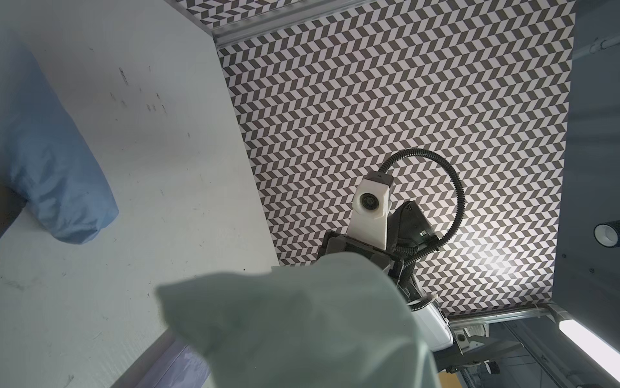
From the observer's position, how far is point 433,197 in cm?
68.6

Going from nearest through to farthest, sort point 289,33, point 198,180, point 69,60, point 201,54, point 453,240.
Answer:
1. point 69,60
2. point 198,180
3. point 201,54
4. point 289,33
5. point 453,240

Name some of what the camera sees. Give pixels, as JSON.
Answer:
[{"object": "blurred sleeve", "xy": [302, 319]}]

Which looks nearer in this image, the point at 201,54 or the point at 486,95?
the point at 201,54

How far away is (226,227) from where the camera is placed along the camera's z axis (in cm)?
49.2

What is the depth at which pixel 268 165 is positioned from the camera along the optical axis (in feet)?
2.33

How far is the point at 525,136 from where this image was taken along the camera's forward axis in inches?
24.71

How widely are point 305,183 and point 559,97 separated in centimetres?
75.0

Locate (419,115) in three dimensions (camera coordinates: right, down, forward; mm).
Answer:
(269, -250, 633)

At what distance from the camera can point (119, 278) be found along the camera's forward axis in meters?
0.26

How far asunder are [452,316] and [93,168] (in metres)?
1.00

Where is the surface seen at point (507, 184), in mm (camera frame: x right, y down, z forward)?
(552, -68, 666)

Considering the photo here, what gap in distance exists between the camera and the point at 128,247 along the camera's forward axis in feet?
0.91

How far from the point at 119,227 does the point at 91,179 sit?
0.09m

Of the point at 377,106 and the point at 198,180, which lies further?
the point at 377,106

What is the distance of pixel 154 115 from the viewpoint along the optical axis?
0.35 meters

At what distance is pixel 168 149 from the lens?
0.37 m

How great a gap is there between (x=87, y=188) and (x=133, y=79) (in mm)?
224
